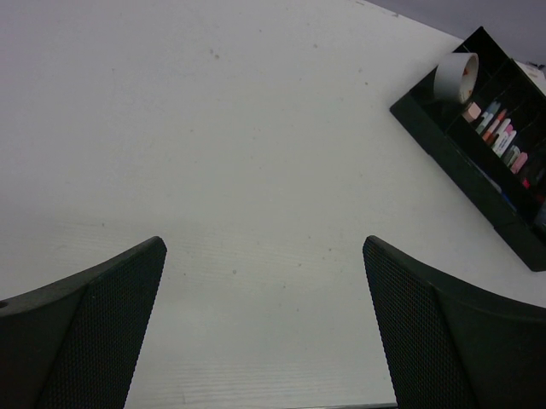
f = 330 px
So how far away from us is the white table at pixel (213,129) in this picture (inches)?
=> Around 17.4 inches.
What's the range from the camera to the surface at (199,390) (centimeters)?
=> Around 34.0 centimeters.
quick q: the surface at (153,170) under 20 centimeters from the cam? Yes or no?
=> No.
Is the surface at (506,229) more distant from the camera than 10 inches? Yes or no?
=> Yes.
